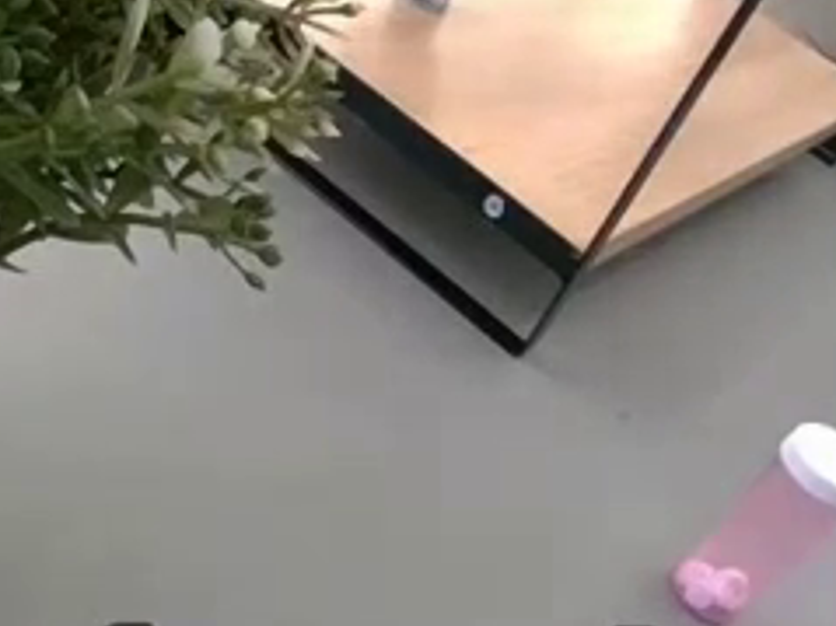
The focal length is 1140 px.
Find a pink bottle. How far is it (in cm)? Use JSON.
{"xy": [820, 480], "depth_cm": 29.3}
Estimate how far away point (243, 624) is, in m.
0.27
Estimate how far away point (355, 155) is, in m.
0.42
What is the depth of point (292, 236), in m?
0.39
